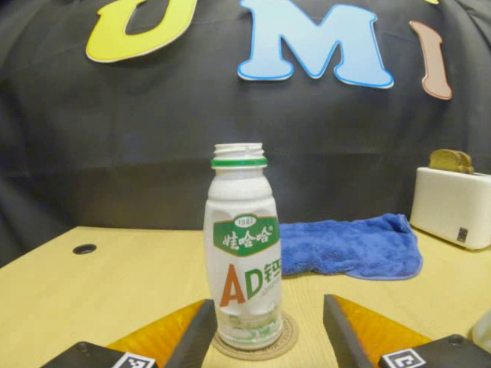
Someone named the side of the boxy cream toaster that the bottle near column 241, row 225 is on and got it wrong. Which side did they name, right or left?
right
To stack the boxy cream toaster on top of the bottle near column 241, row 225, which way across the picture must the boxy cream toaster be moved, right or left?
left
